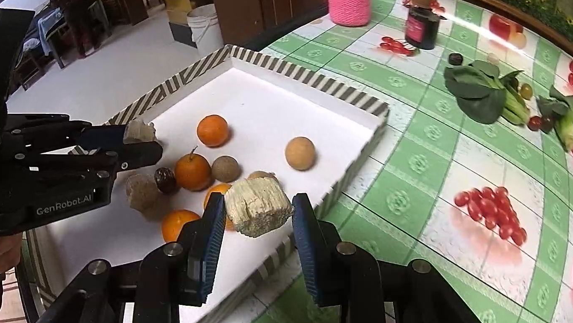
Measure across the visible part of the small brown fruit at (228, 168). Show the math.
Real span ≈ 2.4 cm
Opposite edges: (211, 170), (240, 167)
Span in the image = √((240 − 211)² + (170 − 167)²) = 29 px
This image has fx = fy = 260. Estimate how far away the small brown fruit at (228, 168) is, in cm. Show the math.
Depth = focal length × real span ÷ span in the image = 260 × 2.4 ÷ 29 = 21.5 cm
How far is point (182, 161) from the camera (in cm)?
20.9
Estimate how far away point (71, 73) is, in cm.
246.2
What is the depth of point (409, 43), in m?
0.353
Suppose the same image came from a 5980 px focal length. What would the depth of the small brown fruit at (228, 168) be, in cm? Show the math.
Depth = focal length × real span ÷ span in the image = 5980 × 2.4 ÷ 29 = 494.9 cm
